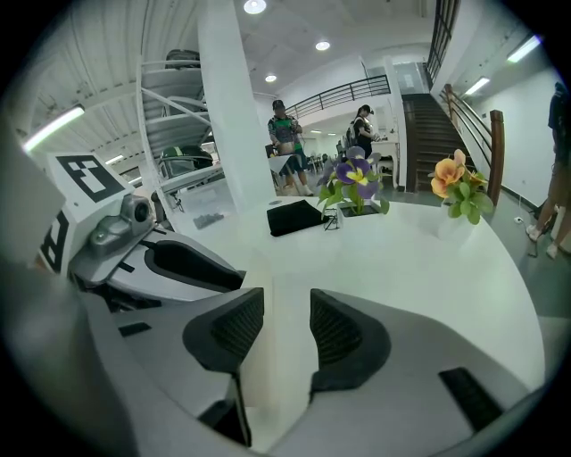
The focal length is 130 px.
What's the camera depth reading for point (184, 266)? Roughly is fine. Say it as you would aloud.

twelve centimetres

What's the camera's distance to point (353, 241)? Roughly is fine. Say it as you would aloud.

twenty-one centimetres

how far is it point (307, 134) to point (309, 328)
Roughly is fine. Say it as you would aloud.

six hundred fifty-seven centimetres

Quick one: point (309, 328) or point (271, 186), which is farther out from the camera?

point (271, 186)

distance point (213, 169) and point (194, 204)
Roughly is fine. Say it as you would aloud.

thirty-five centimetres

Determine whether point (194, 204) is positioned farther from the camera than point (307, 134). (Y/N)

N

